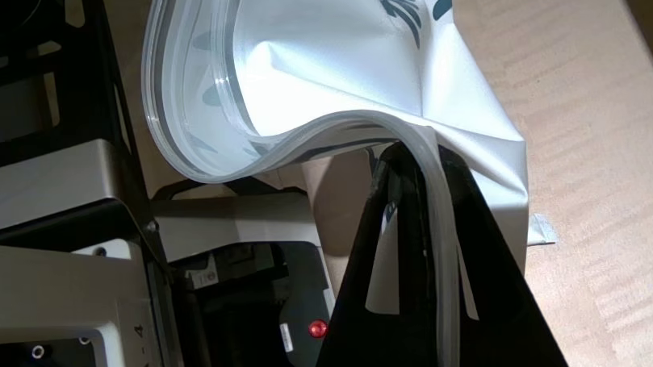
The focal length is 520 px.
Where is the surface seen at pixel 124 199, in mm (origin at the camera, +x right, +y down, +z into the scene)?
(-155, 12, 418)

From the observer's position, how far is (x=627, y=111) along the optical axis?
267 mm

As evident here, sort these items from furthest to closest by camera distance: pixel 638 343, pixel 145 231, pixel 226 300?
pixel 226 300
pixel 145 231
pixel 638 343

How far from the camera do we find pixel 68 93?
449mm

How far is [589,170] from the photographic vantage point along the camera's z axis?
0.265 meters

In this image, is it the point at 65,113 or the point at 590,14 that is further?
the point at 65,113

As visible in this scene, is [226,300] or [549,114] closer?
[549,114]

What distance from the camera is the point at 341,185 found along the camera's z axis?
281mm

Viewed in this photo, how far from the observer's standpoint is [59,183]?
0.423m

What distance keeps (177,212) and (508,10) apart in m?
0.685

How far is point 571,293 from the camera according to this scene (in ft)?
0.825

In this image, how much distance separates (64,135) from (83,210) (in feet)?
0.217

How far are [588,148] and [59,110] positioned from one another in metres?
0.402

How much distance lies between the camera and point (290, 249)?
833 millimetres

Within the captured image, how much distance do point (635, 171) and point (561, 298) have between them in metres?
0.078

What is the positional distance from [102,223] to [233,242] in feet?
1.384

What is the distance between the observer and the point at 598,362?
0.242 metres

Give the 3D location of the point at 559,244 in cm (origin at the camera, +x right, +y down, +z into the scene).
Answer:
(12.0, 3.1, 25.9)

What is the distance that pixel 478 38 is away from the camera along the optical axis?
11.71 inches

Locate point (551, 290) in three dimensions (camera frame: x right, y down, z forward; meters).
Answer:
(0.113, 0.054, 0.253)

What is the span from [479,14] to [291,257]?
0.589 metres

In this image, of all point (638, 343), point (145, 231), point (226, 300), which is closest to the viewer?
point (638, 343)

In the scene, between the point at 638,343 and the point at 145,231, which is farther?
the point at 145,231
